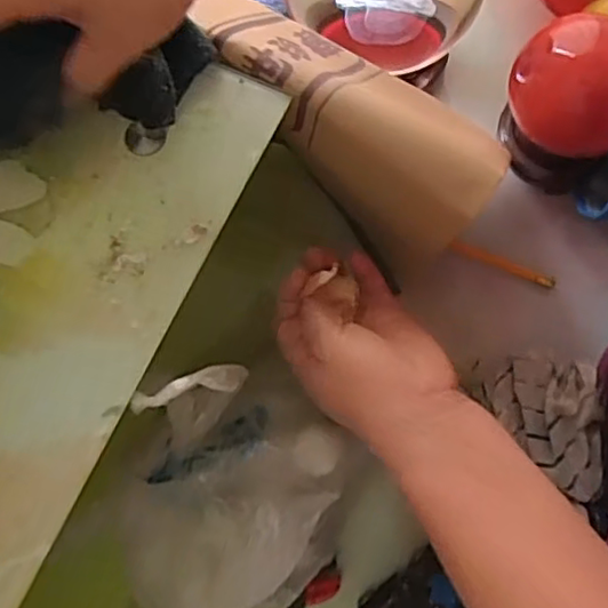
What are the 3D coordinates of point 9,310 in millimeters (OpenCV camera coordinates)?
(-145, 1, 365)

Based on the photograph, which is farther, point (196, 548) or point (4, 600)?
point (196, 548)

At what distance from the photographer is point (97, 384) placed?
35.3cm

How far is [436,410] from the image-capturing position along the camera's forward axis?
35.9 centimetres

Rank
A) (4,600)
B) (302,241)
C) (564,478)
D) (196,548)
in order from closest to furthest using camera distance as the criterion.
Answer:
(4,600)
(196,548)
(564,478)
(302,241)

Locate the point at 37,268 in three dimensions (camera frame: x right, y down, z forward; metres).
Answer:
(-0.133, -0.020, 0.366)

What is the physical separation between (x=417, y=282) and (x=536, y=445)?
14.4 centimetres

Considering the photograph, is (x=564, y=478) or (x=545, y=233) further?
(x=545, y=233)

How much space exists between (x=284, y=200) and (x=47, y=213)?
0.244 meters

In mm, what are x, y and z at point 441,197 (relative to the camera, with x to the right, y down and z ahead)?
(72, -56, 359)

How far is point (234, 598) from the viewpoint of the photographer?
15.33 inches

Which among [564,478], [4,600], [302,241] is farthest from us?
[302,241]

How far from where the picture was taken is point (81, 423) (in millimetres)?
351

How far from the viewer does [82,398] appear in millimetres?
353

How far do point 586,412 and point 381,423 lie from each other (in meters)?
0.166

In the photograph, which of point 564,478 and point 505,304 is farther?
point 505,304

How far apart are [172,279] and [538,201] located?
0.319m

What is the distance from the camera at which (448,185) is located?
1.170 ft

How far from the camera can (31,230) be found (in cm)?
37.0

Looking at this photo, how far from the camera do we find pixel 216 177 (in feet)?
1.201

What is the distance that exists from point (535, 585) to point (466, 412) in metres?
0.082

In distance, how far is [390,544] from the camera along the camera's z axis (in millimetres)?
515

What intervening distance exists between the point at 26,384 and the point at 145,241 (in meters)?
0.087
